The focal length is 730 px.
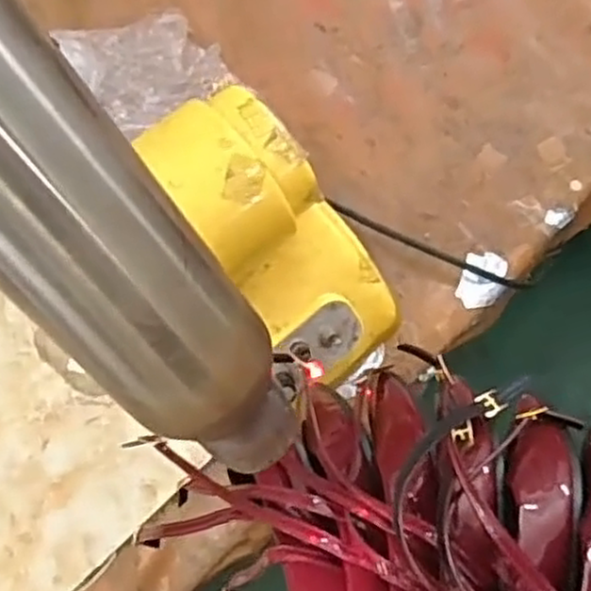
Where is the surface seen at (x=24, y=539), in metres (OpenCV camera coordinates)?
(-0.207, 0.187, 0.574)

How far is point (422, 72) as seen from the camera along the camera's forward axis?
641 millimetres

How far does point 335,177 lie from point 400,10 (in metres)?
0.171

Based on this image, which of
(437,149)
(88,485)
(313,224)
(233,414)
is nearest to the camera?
(233,414)

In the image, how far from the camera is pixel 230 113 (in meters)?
0.428

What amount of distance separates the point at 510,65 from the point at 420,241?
184 millimetres

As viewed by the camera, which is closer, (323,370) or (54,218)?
(54,218)

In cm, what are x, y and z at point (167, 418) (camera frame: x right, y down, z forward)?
(-4.3, 4.2, 25.1)

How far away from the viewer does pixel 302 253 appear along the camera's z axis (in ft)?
1.717

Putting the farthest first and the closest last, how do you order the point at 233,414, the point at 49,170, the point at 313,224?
the point at 313,224 > the point at 233,414 > the point at 49,170

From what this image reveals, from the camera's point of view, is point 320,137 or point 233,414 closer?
point 233,414

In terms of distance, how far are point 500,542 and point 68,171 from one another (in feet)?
0.781

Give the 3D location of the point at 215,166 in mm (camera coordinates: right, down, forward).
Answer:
(-45, -73, 416)

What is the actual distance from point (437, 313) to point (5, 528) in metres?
0.379

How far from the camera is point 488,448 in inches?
14.69

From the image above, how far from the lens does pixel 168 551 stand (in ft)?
1.867

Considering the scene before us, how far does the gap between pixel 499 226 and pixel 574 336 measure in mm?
857

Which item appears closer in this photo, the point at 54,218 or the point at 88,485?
the point at 54,218

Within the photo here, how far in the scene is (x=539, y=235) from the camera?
61.3 cm

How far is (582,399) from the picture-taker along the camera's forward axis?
1389 millimetres

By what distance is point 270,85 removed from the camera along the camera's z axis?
643 millimetres

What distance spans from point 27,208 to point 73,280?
2.5cm

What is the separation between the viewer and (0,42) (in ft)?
0.614
